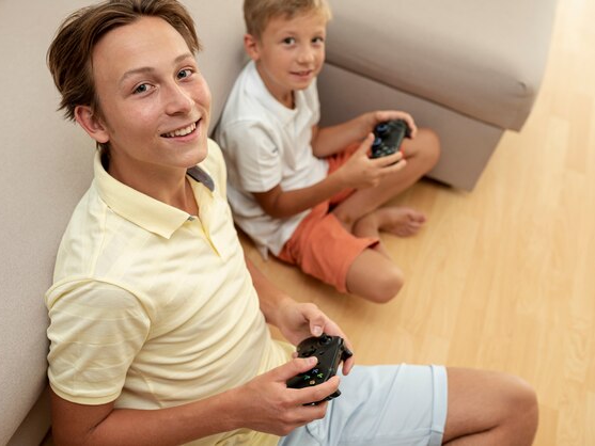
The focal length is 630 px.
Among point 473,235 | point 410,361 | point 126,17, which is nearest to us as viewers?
point 126,17

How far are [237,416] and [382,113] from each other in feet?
2.96

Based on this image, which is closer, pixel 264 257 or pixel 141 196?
pixel 141 196

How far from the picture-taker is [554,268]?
1.70m

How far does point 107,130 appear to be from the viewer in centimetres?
84

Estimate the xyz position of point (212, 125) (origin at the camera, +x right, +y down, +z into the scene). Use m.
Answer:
(-0.18, -0.20, 1.32)

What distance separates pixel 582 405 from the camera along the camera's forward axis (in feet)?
4.75

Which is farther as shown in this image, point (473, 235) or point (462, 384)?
point (473, 235)

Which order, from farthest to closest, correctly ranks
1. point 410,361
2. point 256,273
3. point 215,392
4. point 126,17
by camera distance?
1. point 410,361
2. point 256,273
3. point 215,392
4. point 126,17

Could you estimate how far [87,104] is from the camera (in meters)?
0.83

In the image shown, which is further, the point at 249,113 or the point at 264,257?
the point at 264,257

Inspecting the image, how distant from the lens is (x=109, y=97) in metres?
0.81

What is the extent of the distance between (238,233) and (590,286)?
930mm

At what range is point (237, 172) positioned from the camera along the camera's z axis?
4.54 feet

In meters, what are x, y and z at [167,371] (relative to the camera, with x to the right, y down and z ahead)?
(-0.19, 0.21, 0.90)

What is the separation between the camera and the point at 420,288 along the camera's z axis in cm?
161

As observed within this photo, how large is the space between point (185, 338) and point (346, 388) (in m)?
0.33

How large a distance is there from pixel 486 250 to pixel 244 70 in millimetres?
813

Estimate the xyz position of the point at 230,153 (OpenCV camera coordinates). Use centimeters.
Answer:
(-15, -15, 136)

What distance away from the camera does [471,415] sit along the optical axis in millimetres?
1078

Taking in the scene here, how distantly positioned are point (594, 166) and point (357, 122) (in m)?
0.86

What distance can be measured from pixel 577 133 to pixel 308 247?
3.59 ft

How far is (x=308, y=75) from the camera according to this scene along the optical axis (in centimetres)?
135
